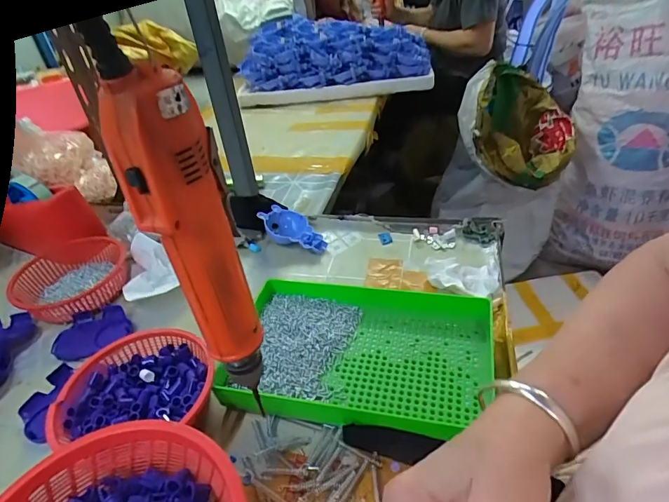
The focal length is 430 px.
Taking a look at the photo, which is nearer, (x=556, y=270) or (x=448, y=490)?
(x=448, y=490)

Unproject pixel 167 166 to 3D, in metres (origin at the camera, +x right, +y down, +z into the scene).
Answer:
(-0.069, -0.035, 0.179)

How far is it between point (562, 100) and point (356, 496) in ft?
7.98

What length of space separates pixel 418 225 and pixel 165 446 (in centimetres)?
41.4

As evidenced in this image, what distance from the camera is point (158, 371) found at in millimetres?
424

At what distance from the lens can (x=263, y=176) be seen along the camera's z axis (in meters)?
0.85

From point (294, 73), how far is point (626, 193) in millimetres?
1009

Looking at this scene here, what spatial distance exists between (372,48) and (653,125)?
0.77m

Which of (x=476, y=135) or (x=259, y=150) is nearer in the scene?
(x=259, y=150)

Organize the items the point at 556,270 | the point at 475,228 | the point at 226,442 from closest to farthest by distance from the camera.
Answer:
the point at 226,442 < the point at 475,228 < the point at 556,270

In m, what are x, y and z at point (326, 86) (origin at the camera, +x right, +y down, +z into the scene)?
(-0.022, -0.441, 1.155)

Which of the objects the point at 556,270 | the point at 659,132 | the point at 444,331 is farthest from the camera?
the point at 556,270

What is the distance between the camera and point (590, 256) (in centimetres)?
144.9

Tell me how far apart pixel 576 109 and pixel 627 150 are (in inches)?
8.51

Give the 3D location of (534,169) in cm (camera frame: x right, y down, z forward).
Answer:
(56.6, -23.2, 122.4)

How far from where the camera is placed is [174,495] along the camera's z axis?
0.31m

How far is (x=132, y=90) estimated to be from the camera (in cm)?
16.4

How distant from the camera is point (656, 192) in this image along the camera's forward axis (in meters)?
1.21

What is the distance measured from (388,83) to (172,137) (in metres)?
1.08

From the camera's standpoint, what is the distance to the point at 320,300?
478mm

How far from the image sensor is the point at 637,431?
0.21 metres

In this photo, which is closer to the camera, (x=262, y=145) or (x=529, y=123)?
(x=262, y=145)

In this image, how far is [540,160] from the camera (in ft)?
3.96
